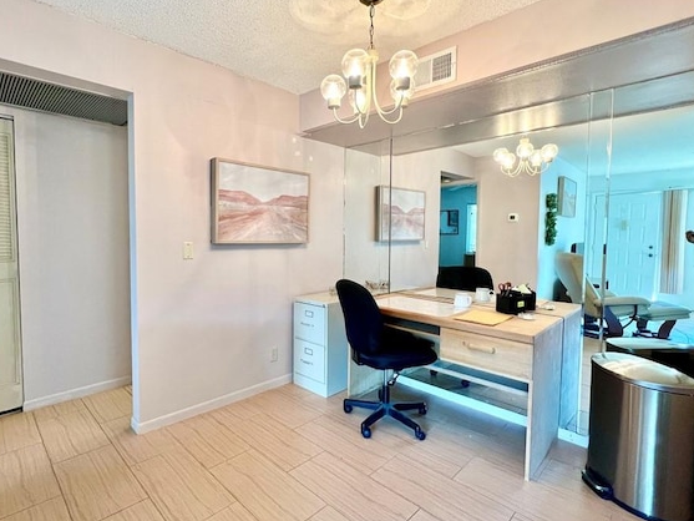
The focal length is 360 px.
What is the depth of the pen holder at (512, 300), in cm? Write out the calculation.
Opposite edges: (495, 302), (525, 302)
Real size ≈ 19.4 cm
Size in the image = 525 - 495 = 30 px
Distance = focal length · real size / size in the image = 360 · 19.4 / 30 = 232.8 cm
